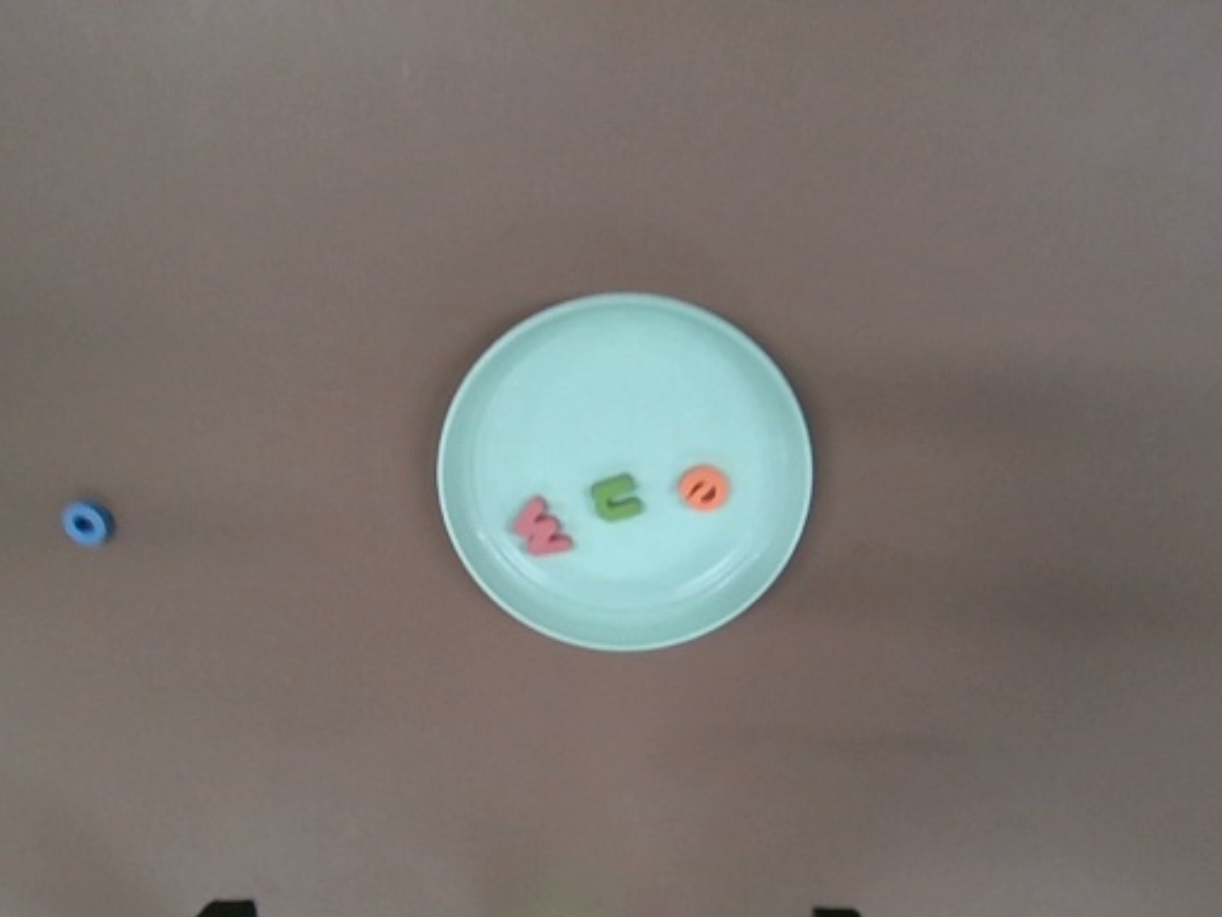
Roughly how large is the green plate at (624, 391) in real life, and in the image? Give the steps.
Actual span ≈ 19.9 cm
Edges: (437, 473), (813, 473)
Span in pixels = 813 - 437 = 376 px
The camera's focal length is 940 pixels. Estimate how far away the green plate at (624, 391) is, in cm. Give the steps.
Depth = focal length * actual span / span in pixels = 940 * 19.9 / 376 = 49.8 cm
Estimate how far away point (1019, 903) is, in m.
0.646
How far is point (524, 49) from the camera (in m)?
0.434
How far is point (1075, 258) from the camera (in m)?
0.463
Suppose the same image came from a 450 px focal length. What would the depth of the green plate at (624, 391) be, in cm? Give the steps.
Depth = focal length * actual span / span in pixels = 450 * 19.9 / 376 = 23.8 cm
